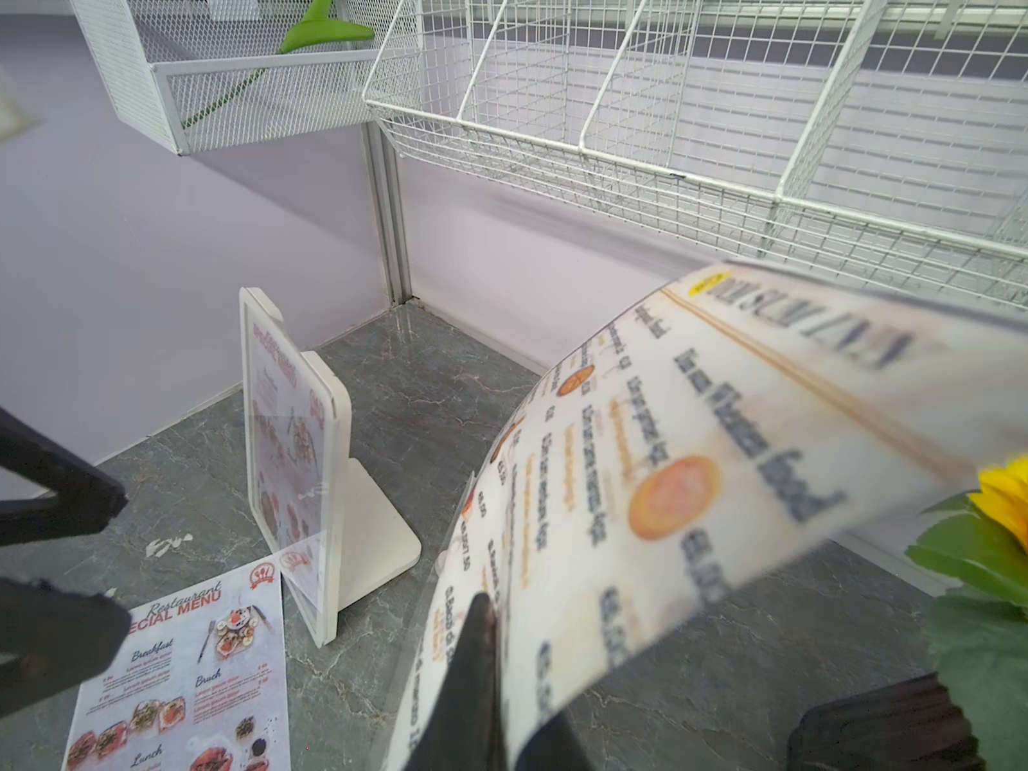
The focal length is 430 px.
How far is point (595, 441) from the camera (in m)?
0.086
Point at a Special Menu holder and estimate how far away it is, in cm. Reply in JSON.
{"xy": [324, 512], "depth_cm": 27.5}
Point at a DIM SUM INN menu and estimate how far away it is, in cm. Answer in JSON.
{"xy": [770, 424], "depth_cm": 5.8}
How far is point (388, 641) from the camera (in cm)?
34.5
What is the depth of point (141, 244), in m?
0.463
